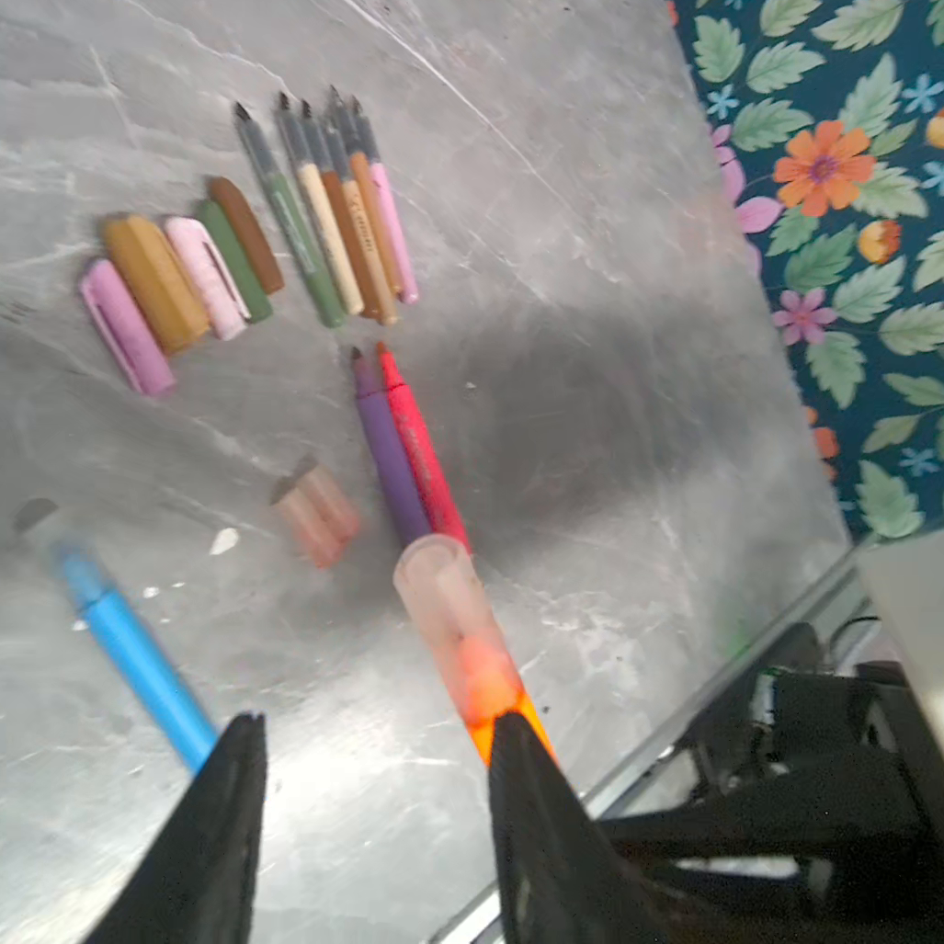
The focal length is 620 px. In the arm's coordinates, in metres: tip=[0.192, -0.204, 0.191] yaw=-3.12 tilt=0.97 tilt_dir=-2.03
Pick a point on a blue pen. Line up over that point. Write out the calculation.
Blue pen: pixel (102, 608)
Where the gripper would land: (105, 693)
Offset right in the image ~ -0.008 m
Offset up in the image ~ 0.028 m
Image right, in the arm's axes = (cos(yaw), sin(yaw)) = (cos(-3.12), sin(-3.12)) = (-1.000, -0.022)
Image up, in the arm's axes = (-sin(yaw), cos(yaw)) = (0.022, -1.000)
Move = offset right * image right + offset up * image up = -0.008 * (-1.000, -0.022) + 0.028 * (0.022, -1.000) = (0.009, -0.028) m
Goal = tip + move = (0.192, -0.204) + (0.009, -0.028) = (0.201, -0.232) m
Distance to move = sqrt(0.009**2 + (-0.028)**2) = 0.029 m
Lined up already (within 0.02 m)? 0.029 >= 0.02, so no
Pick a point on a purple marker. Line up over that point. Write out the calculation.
Purple marker: pixel (372, 402)
Where the gripper would land: (105, 693)
Offset right in the image ~ 0.109 m
Offset up in the image ~ 0.128 m
Image right, in the arm's axes = (cos(yaw), sin(yaw)) = (cos(-3.12), sin(-3.12)) = (-1.000, -0.022)
Image up, in the arm's axes = (-sin(yaw), cos(yaw)) = (0.022, -1.000)
Move = offset right * image right + offset up * image up = 0.109 * (-1.000, -0.022) + 0.128 * (0.022, -1.000) = (-0.106, -0.130) m
Goal = tip + move = (0.192, -0.204) + (-0.106, -0.130) = (0.086, -0.334) m
Distance to move = sqrt((-0.106)**2 + (-0.130)**2) = 0.168 m
Lined up already (within 0.02 m)? 0.168 >= 0.02, so no
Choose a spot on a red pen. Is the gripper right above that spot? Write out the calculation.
Red pen: pixel (415, 436)
Where the gripper would land: (105, 693)
Offset right in the image ~ 0.134 m
Offset up in the image ~ 0.114 m
Image right, in the arm's axes = (cos(yaw), sin(yaw)) = (cos(-3.12), sin(-3.12)) = (-1.000, -0.022)
Image up, in the arm's axes = (-sin(yaw), cos(yaw)) = (0.022, -1.000)
Move = offset right * image right + offset up * image up = 0.134 * (-1.000, -0.022) + 0.114 * (0.022, -1.000) = (-0.131, -0.117) m
Goal = tip + move = (0.192, -0.204) + (-0.131, -0.117) = (0.061, -0.321) m
Distance to move = sqrt((-0.131)**2 + (-0.117)**2) = 0.176 m
Lined up (within 0.02 m)? 0.176 >= 0.02, so no
